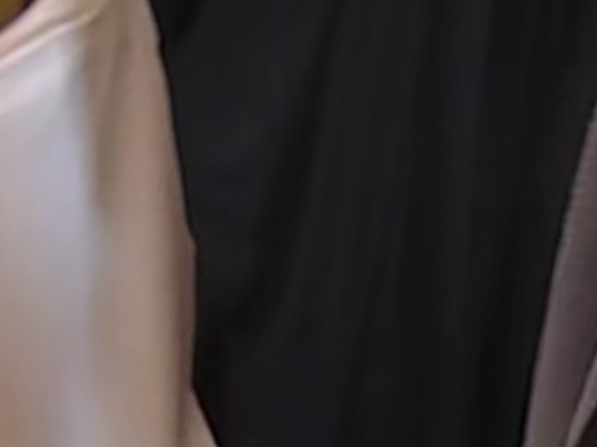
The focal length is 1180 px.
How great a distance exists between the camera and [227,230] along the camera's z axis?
0.69 metres

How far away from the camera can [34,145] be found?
740mm

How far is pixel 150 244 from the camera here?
854mm

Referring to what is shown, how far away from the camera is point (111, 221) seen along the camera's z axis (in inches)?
32.98

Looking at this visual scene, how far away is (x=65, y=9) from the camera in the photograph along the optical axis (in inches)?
27.32

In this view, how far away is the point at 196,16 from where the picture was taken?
0.61 m

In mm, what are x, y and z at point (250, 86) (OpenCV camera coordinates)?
(-26, -71, 629)

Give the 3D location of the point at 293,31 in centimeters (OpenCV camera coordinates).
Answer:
(-0.4, -9.5, 60.8)

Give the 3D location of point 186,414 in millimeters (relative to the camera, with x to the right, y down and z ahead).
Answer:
(-89, 152, 940)

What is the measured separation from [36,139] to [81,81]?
1.82 inches

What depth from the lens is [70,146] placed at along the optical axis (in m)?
0.76

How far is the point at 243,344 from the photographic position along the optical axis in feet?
2.46

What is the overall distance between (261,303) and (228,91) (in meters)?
0.15

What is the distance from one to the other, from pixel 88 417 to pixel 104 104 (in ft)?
0.94

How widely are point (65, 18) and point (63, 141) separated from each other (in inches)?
3.61

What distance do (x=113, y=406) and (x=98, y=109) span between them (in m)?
0.27

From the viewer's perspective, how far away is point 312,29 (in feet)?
1.99
